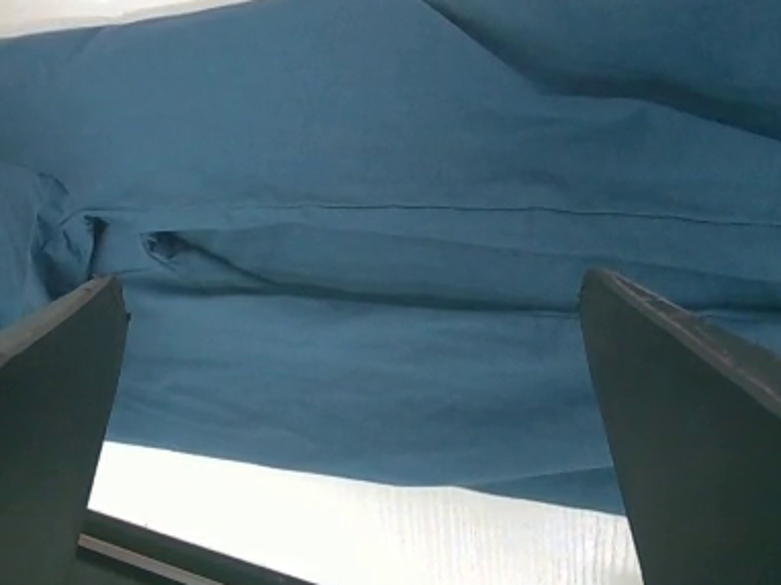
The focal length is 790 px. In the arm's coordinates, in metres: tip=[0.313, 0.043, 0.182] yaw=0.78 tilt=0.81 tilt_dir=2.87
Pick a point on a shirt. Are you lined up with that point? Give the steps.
Shirt: pixel (520, 193)
Going straight down, the gripper lands at: (554, 157)
Gap right in the image ~ -0.013 m
Gap up in the image ~ -0.016 m
Image right, in the arm's axes = (cos(yaw), sin(yaw)) = (cos(0.78), sin(0.78)) = (0.711, 0.703)
Image up, in the arm's axes = (-sin(yaw), cos(yaw)) = (-0.703, 0.711)
Move = gap right * image right + gap up * image up = -0.013 * (0.711, 0.703) + (-0.016) * (-0.703, 0.711) = (0.002, -0.021) m
New position = tip + move = (0.313, 0.043) + (0.002, -0.021) = (0.315, 0.022) m
Length of the move = sqrt(0.002**2 + (-0.021)**2) = 0.021 m
Lined up (within 0.02 m)? 0.021 >= 0.02, so no
